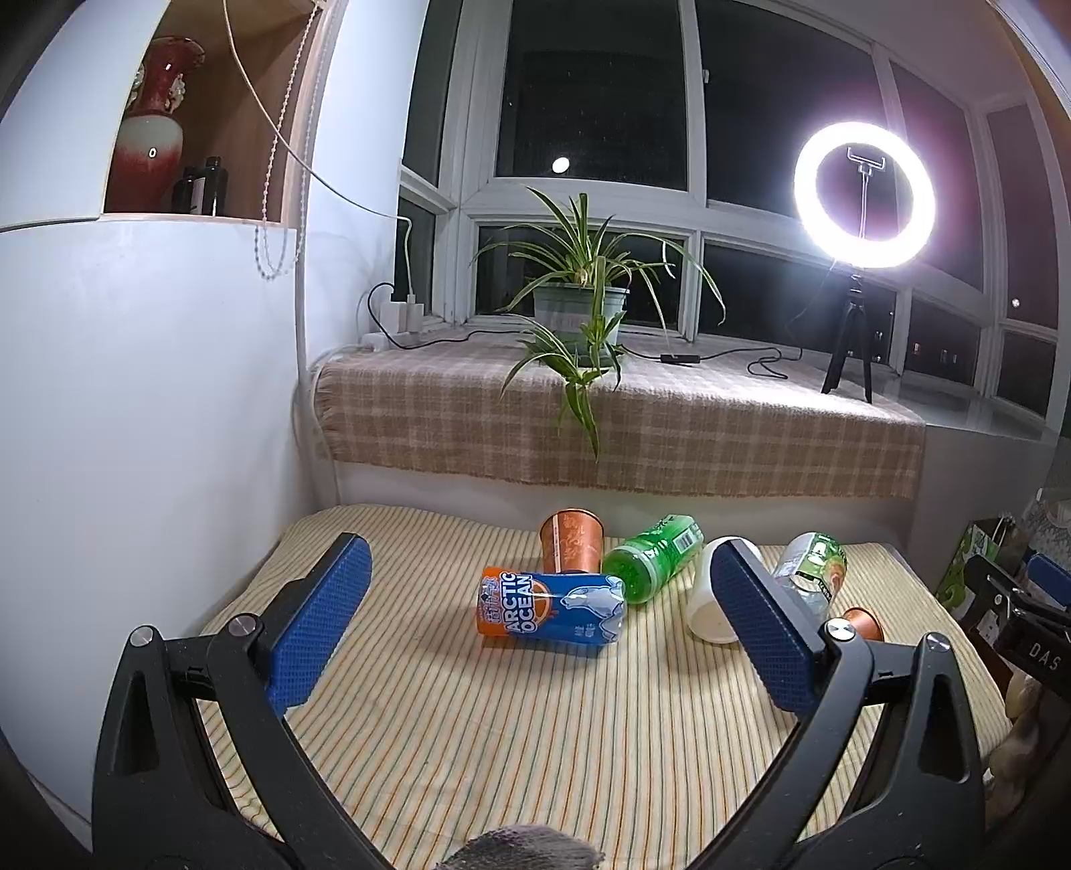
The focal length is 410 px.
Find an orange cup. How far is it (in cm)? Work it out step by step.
Location: (570, 536)
Endpoints: (541, 541), (602, 541)
Apparent size = 602 - 541 = 61 px
Physical size ≈ 6.5 cm
Distance = focal length · physical size / apparent size = 410 · 6.5 / 61 = 43.7 cm
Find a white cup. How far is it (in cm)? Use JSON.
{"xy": [708, 624], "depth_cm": 32.4}
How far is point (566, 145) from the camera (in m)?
1.051
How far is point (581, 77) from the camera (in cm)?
96.8
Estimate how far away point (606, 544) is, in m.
0.500
